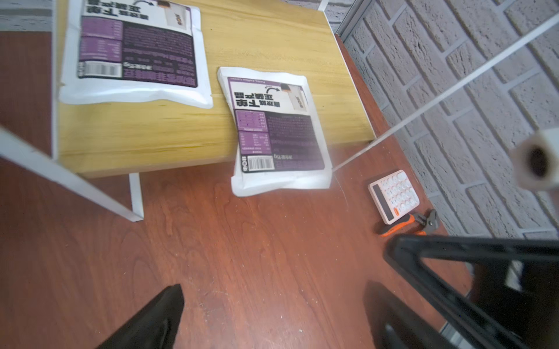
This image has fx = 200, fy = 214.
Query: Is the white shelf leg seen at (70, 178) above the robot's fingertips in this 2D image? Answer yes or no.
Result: Yes
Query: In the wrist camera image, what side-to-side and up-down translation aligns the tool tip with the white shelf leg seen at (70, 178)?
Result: Left by 13.0 cm and up by 3.2 cm
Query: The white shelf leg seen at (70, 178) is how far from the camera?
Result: 12.5 cm
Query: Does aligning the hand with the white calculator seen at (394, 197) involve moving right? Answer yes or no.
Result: Yes
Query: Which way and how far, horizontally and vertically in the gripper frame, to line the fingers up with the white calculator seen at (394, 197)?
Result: Right by 26.2 cm and down by 13.8 cm
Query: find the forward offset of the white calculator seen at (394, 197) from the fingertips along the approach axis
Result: 30.4 cm
